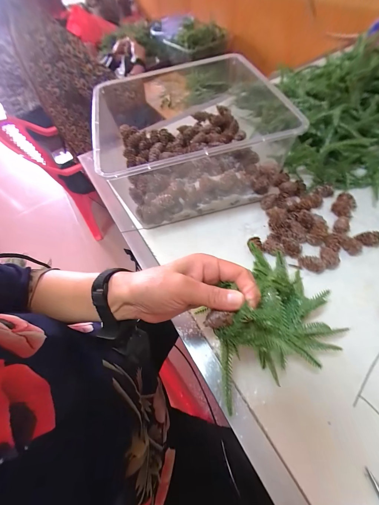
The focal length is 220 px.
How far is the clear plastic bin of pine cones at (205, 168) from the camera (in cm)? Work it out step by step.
Endpoints: (95, 169), (305, 117)
True size ≈ 41.7 cm
Apparent size = √((305 − 95)² + (169 − 117)²) = 216 px
Depth = focal length × true size / apparent size = 220 × 41.7 / 216 = 42.5 cm
